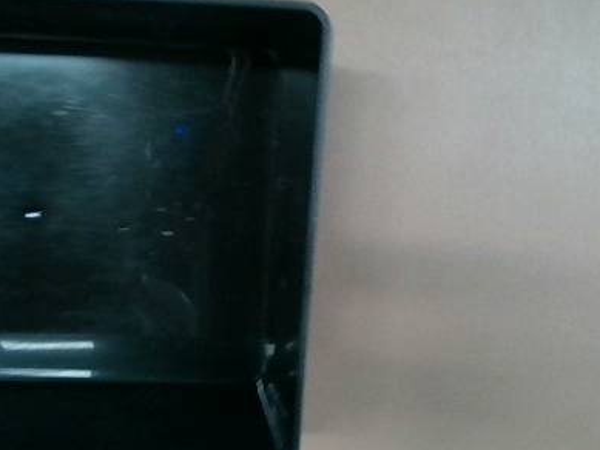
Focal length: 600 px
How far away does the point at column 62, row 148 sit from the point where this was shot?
36.0 centimeters
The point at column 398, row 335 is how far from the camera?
41.7 centimeters
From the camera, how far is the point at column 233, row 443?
33.9 centimeters
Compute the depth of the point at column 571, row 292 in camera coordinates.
43.2 centimeters
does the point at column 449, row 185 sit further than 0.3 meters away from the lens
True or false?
True
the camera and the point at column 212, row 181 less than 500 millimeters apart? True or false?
True
